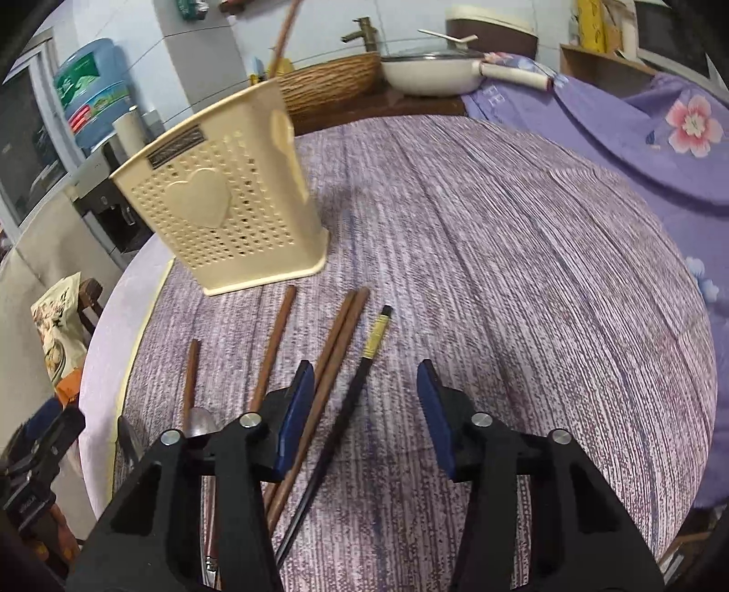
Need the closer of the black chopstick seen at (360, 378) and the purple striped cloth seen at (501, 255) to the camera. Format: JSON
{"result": "black chopstick"}

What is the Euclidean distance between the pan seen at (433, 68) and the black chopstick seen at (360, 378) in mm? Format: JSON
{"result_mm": 665}

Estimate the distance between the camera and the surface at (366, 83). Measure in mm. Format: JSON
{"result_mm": 618}

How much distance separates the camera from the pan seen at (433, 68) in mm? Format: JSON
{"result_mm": 474}

